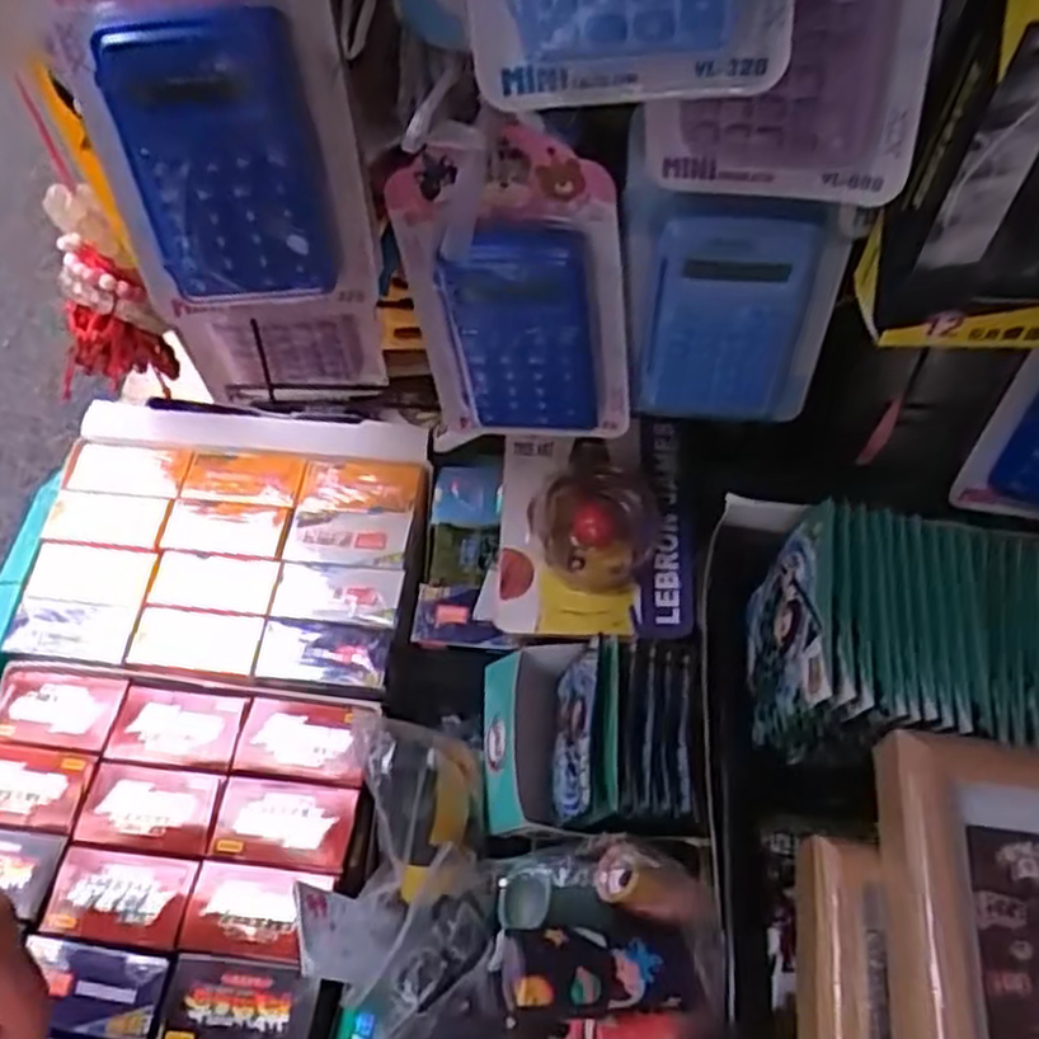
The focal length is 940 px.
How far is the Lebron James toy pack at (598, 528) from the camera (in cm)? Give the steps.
Opposite edges: (474, 609), (694, 609)
Actual span ≈ 12.1 cm
Apparent span = 694 - 474 = 220 px
Depth = focal length × actual span / apparent span = 940 × 12.1 / 220 = 51.7 cm
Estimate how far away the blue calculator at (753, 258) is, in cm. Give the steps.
Opposite edges: (639, 108), (639, 412)
Actual span ≈ 12.6 cm
Apparent span = 412 - 108 = 304 px
Depth = focal length × actual span / apparent span = 940 × 12.6 / 304 = 39.0 cm
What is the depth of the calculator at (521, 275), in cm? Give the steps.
Opposite edges: (493, 110), (493, 434)
Actual span ≈ 13.4 cm
Apparent span = 434 - 110 = 324 px
Depth = focal length × actual span / apparent span = 940 × 13.4 / 324 = 38.9 cm
